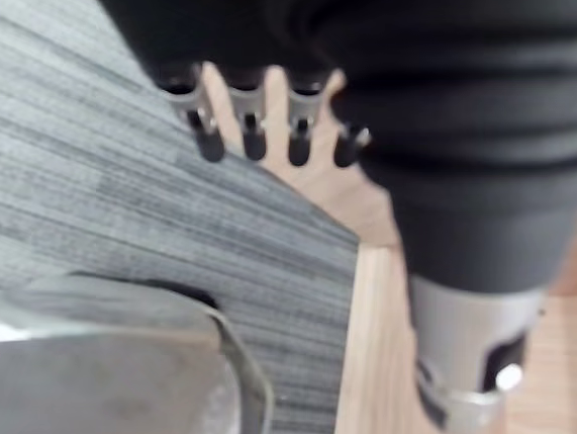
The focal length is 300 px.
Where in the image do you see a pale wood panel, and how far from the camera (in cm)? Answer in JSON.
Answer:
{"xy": [370, 362], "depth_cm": 47.3}

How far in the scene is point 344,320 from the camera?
532mm

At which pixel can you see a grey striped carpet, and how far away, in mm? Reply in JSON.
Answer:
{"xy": [97, 180], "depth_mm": 406}

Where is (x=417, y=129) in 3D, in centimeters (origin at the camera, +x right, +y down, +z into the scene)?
(2.0, -1.4, 4.7)

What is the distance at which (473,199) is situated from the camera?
1.85 inches

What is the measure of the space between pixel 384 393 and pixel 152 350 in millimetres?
397

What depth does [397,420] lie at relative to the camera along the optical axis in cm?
46.0

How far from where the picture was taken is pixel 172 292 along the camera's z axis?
0.42 metres

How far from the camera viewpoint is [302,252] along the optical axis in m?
0.53

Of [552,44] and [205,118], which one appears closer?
[552,44]

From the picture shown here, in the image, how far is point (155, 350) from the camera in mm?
197

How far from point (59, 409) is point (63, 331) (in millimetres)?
87

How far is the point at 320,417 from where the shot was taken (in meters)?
0.47

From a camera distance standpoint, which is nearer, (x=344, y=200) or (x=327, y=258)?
(x=344, y=200)

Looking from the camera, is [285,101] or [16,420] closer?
[16,420]

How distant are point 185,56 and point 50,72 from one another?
1.513 ft

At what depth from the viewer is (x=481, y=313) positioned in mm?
54

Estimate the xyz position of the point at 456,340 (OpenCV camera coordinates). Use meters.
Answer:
(0.034, 0.025, 0.061)

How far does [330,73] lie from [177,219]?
39.6 centimetres
